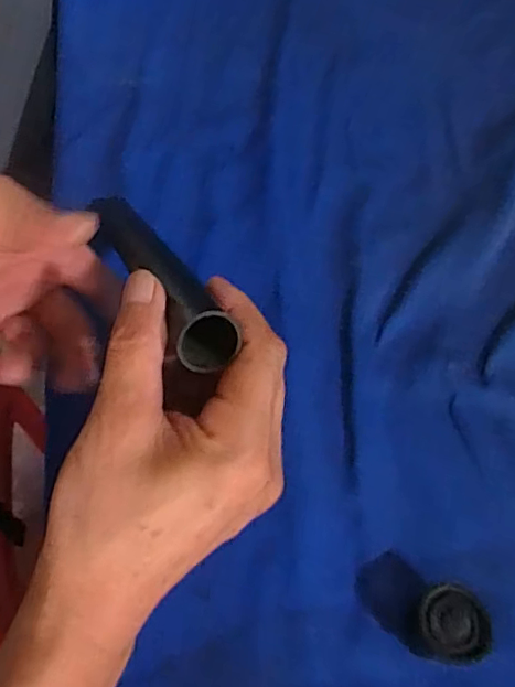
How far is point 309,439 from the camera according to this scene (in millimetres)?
384

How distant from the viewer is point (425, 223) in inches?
18.14

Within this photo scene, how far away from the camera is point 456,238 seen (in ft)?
1.505

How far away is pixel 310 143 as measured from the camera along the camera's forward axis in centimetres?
47.9

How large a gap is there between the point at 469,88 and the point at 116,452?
0.467m

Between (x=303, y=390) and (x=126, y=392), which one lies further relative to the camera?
(x=303, y=390)

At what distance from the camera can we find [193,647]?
12.45 inches

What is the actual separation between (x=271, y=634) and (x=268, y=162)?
1.040ft

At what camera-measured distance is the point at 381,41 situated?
54.8cm

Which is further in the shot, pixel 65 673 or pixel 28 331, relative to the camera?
pixel 28 331

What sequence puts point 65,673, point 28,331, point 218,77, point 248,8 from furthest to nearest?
point 248,8 → point 218,77 → point 28,331 → point 65,673

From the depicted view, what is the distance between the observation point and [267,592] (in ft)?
1.099

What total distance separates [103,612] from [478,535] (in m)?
0.229

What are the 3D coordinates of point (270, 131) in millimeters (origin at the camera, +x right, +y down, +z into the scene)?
(10, -167, 479)

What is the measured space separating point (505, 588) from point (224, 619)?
15.2 cm

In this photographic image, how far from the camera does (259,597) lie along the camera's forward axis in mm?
333

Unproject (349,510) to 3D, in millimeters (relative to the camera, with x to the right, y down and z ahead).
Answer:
(50, 93, 362)

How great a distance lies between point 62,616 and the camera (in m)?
0.216

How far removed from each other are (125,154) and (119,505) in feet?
0.992

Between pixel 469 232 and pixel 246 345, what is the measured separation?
289mm

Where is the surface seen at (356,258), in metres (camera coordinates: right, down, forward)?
(0.068, -0.060, 0.437)

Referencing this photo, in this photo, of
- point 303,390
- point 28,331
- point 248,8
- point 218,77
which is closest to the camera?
point 28,331

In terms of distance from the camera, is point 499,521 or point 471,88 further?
point 471,88
